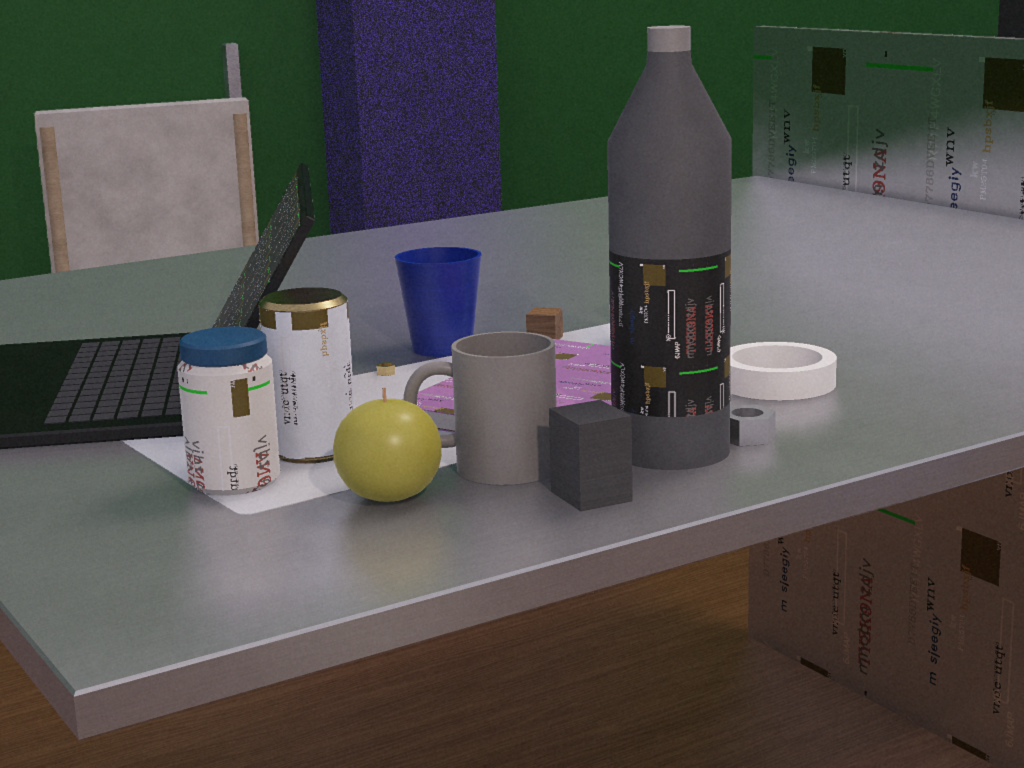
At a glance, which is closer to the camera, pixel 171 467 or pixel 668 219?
pixel 668 219

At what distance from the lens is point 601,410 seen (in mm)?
1095

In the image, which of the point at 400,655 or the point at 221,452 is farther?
the point at 400,655

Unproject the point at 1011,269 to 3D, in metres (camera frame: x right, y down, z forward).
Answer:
(0.553, -0.127, 1.771)

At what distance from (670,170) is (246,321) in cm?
37.3

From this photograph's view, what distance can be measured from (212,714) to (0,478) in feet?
4.534

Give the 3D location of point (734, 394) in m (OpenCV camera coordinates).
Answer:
(0.186, 0.009, 1.334)

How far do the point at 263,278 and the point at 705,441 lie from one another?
1.299 feet

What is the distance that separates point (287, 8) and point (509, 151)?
0.668 m

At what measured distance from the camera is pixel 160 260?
197.6 cm

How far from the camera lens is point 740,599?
285.1 cm

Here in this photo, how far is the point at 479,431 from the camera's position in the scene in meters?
1.130

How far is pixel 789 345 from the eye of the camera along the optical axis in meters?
1.389

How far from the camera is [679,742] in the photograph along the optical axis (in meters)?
2.360

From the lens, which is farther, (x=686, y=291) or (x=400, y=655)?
(x=400, y=655)

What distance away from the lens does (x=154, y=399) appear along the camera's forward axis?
4.360 feet

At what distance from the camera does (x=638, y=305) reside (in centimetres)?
113.2

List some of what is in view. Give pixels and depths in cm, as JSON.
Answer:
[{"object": "cup", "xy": [439, 296], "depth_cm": 146.0}, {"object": "cube", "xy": [545, 322], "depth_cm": 151.1}]
